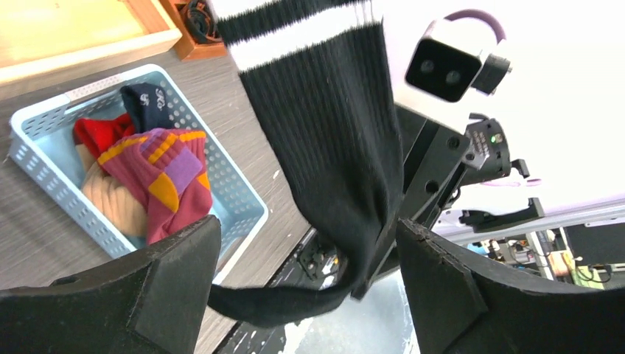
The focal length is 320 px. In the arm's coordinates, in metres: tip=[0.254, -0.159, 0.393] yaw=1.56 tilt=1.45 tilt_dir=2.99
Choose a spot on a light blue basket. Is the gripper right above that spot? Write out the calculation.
Light blue basket: pixel (242, 219)
Going straight down, the gripper lands at: (67, 299)
Offset right in the picture ≈ 0.211 m
Offset up in the picture ≈ 0.158 m
Picture right, in the arm's axes = (cos(yaw), sin(yaw)) = (cos(1.56), sin(1.56)) = (0.011, 1.000)
Picture up, in the arm's axes = (-sin(yaw), cos(yaw)) = (-1.000, 0.011)
Move = offset right · picture right + offset up · picture up = 0.211 · (0.011, 1.000) + 0.158 · (-1.000, 0.011) = (-0.156, 0.213) m
Target = tip + move = (0.254, -0.159) + (-0.156, 0.213) = (0.098, 0.054) m
Length of the move = √((-0.156)² + 0.213²) = 0.264 m
Lined up (within 0.02 m)? 0.264 ≥ 0.02, so no
